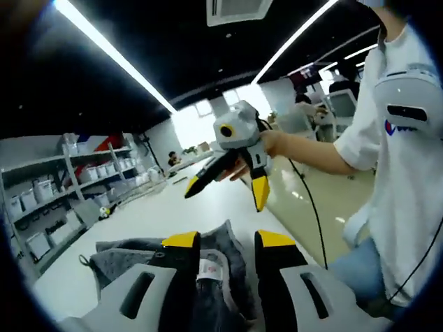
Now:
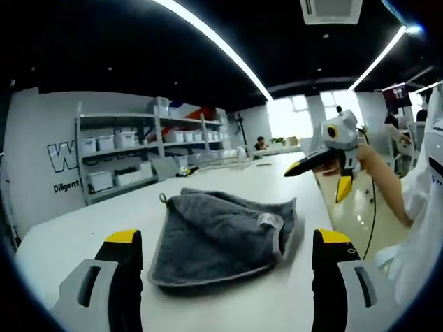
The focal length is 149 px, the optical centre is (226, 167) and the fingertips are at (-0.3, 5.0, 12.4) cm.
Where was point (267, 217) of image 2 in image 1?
[202, 267]
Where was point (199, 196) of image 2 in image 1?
[112, 252]
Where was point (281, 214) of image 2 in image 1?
[219, 246]
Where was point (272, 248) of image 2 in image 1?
[230, 312]
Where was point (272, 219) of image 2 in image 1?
[209, 266]
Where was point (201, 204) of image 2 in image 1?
[117, 263]
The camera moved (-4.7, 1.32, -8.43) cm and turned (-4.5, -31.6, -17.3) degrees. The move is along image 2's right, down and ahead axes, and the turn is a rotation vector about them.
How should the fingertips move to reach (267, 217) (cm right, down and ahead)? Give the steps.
Same point in image 1: (202, 267)
Lens distortion: too large to triangulate
Depth ~ 23.3 cm
Right of the camera ~ 6.8 cm
Down from the camera ~ 8.5 cm
Offset = (right, down, depth) - fingertips = (6.8, 8.5, 23.3) - (-0.3, 5.0, 12.4) = (7.1, 3.5, 10.9) cm
If I closed now, would that point be between the fingertips? no
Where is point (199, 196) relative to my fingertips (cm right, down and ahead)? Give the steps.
Same point in image 1: (112, 252)
Lens distortion: too large to triangulate
Depth ~ 35.3 cm
Right of the camera ~ -6.6 cm
Down from the camera ~ 7.0 cm
Offset = (right, down, depth) - fingertips = (-6.6, 7.0, 35.3) - (-0.3, 5.0, 12.4) = (-6.3, 2.0, 22.9) cm
If I closed now, would that point be between the fingertips? no
